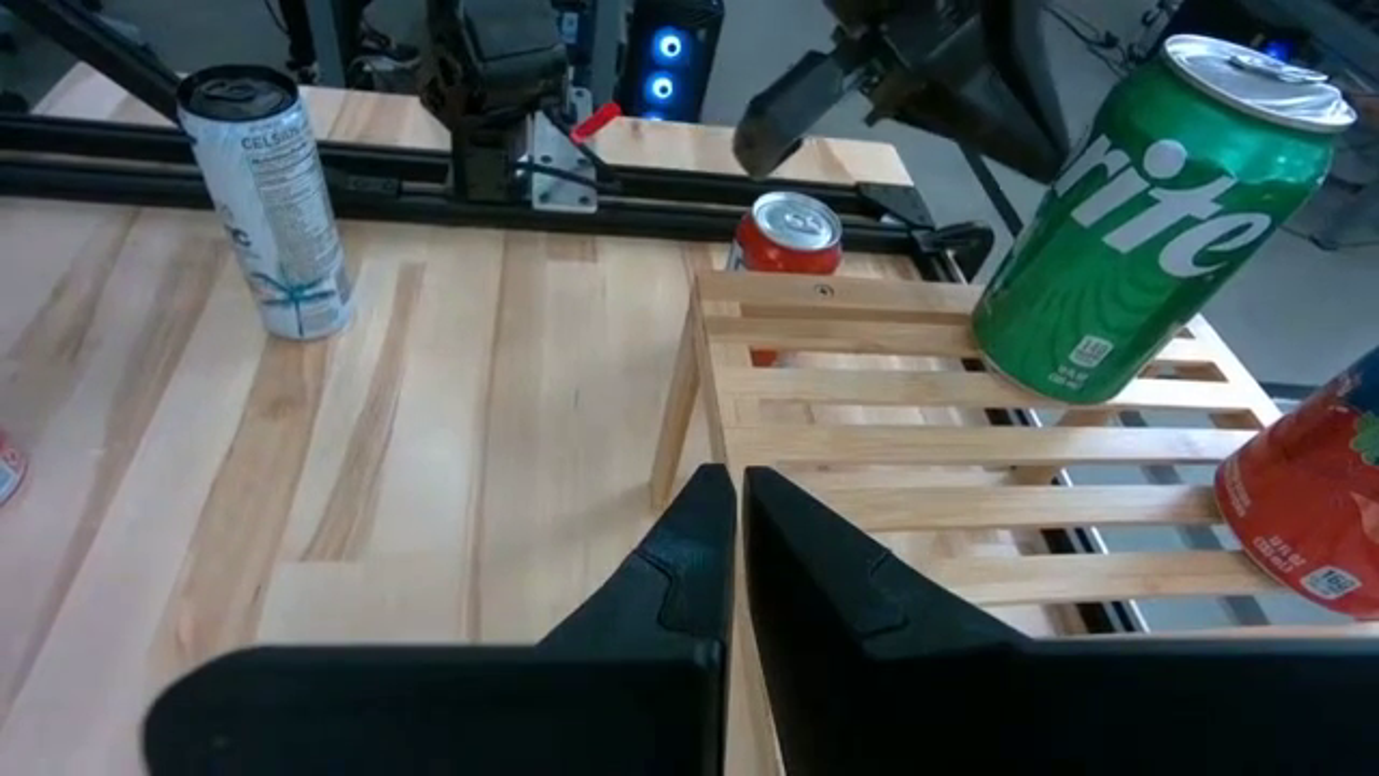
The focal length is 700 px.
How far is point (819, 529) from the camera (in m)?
0.081
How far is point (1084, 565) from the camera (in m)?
0.231
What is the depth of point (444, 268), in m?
0.516
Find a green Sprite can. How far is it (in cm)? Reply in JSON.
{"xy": [1199, 162], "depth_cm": 19.4}
